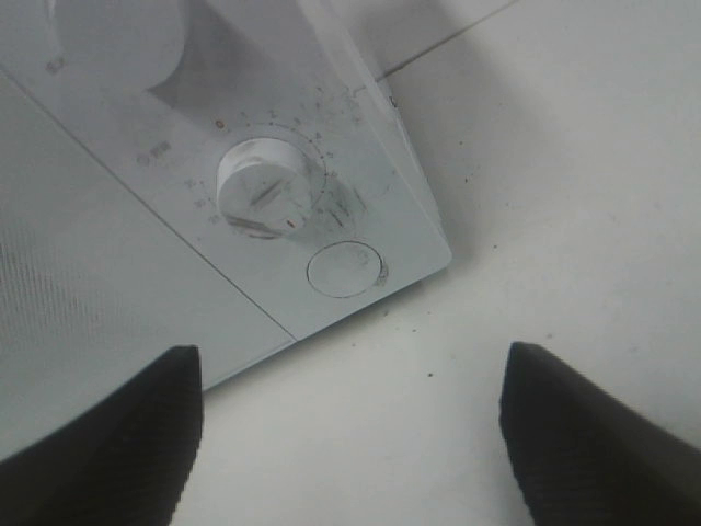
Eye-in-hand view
Q1. Measure the straight-line distance from pixel <271, 413> to pixel <665, 289>. (in millimetres) Answer in JSON.
A1. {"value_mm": 194}

Q2. So how far away from us is pixel <392, 70> in this picture? (in millimetres) Answer in JSON.
A2. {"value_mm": 467}

Q3. Please tell me the depth of pixel <665, 289> as seen from the camera. (in millimetres) Answer in JSON.
A3. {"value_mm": 218}

Q4. Estimate the camera's range to pixel <288, 27>. (in millimetres) Answer in JSON.
A4. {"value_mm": 183}

Q5. Tell me how far into the scene pixel <681, 34> sits, measured from the camera. (in millimetres) Answer in JSON.
A5. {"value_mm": 316}

Q6. What's the camera's distance to pixel <271, 413>? (in millimetres) Answer in JSON.
A6. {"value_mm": 289}

Q7. please estimate depth for pixel <509, 282>
(in millimetres) Answer in JSON.
A7. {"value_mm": 261}

